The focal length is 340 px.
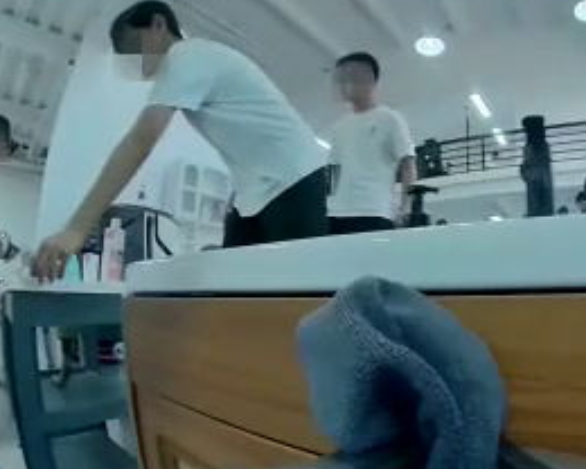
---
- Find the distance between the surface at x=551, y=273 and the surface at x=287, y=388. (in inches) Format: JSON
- {"answer_in": 5.6}
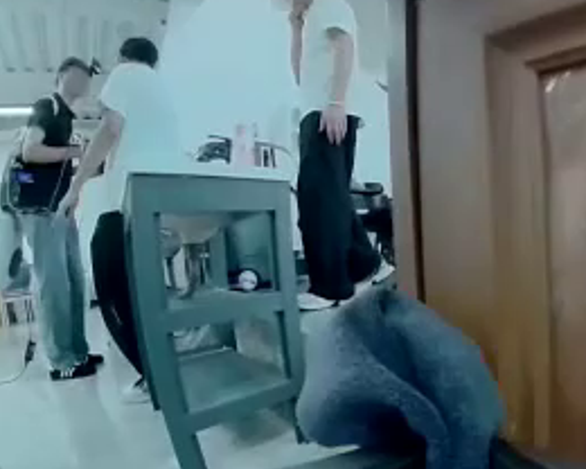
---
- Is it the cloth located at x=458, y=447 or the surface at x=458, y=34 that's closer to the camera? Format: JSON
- {"answer": "cloth located at x=458, y=447"}
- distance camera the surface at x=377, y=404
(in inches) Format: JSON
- {"answer_in": 3.6}
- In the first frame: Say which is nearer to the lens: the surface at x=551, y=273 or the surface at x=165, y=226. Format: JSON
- {"answer": "surface at x=551, y=273"}
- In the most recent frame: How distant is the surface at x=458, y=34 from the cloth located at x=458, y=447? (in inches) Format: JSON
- {"answer_in": 6.1}
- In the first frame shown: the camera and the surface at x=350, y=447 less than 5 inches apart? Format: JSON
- {"answer": true}
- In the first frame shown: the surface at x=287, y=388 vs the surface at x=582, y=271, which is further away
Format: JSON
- {"answer": "surface at x=287, y=388"}
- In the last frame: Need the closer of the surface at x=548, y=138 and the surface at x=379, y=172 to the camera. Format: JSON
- {"answer": "surface at x=548, y=138"}
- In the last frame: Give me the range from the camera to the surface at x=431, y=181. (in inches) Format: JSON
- {"answer_in": 5.4}
